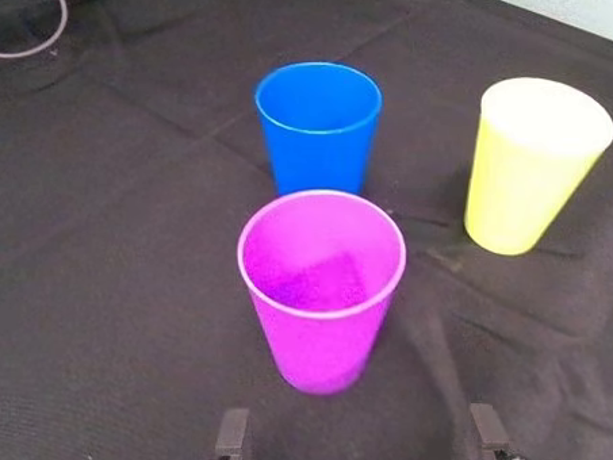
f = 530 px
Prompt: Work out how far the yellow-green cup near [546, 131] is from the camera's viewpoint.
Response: Close to 28.9 centimetres.

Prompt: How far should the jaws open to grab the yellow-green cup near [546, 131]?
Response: I'd put it at 5.4 centimetres.

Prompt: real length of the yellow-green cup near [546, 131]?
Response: About 9.3 centimetres.

